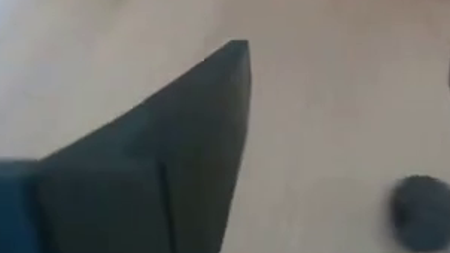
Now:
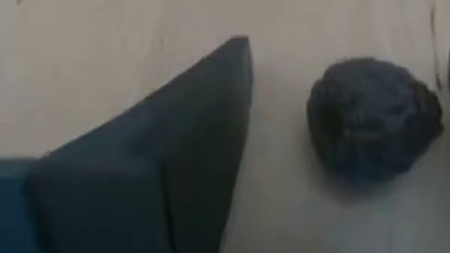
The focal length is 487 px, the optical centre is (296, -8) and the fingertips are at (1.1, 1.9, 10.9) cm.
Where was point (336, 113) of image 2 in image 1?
[405, 207]
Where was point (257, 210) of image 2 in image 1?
out of view
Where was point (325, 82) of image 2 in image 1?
[401, 192]
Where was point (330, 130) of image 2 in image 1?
[400, 217]
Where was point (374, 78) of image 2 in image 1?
[431, 192]
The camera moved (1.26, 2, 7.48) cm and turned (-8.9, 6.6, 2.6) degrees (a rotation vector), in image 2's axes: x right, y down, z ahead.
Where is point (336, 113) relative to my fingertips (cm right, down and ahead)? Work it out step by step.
Same point in image 1: (405, 207)
Lens distortion: small, but the shift is too small to rely on once the turn is undone
Depth ≈ 9.1 cm
Right of the camera = (x - centre x) * depth / focal length = (336 - 296) * 9.1 / 487 = 0.7 cm
Down from the camera = (y - centre y) * depth / focal length = (113 - (-8)) * 9.1 / 487 = 2.3 cm
Offset = (right, down, depth) - fingertips = (0.7, 2.3, 9.1) - (1.1, 1.9, 10.9) = (-0.4, 0.4, -1.8) cm
Between the fingers? yes
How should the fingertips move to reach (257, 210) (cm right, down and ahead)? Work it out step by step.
Same point in image 1: out of view, so can't triangulate
Depth ≈ 9.1 cm
Right of the camera = (x - centre x) * depth / focal length = (257 - 296) * 9.1 / 487 = -0.7 cm
Down from the camera = (y - centre y) * depth / focal length = (210 - (-8)) * 9.1 / 487 = 4.1 cm
Offset = (right, down, depth) - fingertips = (-0.7, 4.1, 9.1) - (1.1, 1.9, 10.9) = (-1.8, 2.2, -1.8) cm
Between the fingers? maybe
